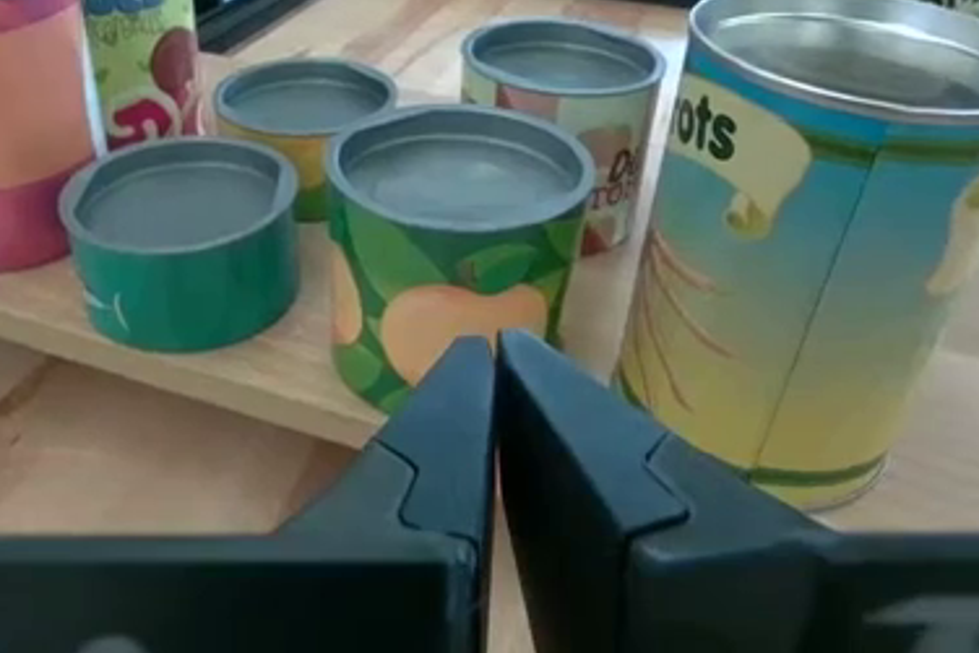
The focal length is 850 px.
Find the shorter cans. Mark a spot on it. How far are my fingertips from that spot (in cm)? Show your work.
Where the fingertips would meet: at (489, 370), depth ≈ 11.0 cm
Shorter cans: at (183, 240), depth ≈ 23.0 cm
Forward = object depth − fingertip depth = 23.0 − 11.0 = 12.0 cm
Right of the fingertips ≈ -7.2 cm
Down from the fingertips ≈ -1.4 cm
Distance = √(forward² + right² + down²) = √(12.0² + (-7.2)² + (-1.4)²) = 14.1 cm
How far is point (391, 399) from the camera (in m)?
0.210
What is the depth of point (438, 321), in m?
0.192
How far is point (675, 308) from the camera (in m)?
0.182
